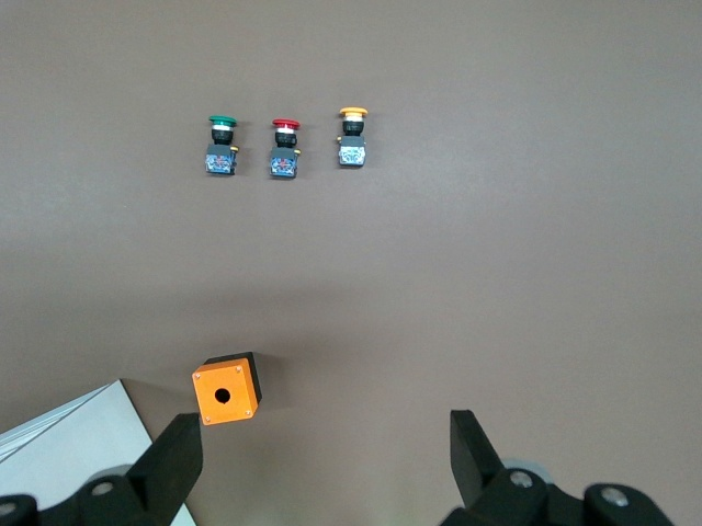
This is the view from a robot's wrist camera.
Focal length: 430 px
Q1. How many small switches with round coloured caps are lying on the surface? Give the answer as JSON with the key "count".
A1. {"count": 3}

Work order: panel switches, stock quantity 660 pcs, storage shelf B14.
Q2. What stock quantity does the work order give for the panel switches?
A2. 660 pcs

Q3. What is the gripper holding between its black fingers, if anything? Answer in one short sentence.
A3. The gripper isn't holding anything.

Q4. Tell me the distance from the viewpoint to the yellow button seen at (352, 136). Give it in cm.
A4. 58.8

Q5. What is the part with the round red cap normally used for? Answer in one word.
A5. Pressing

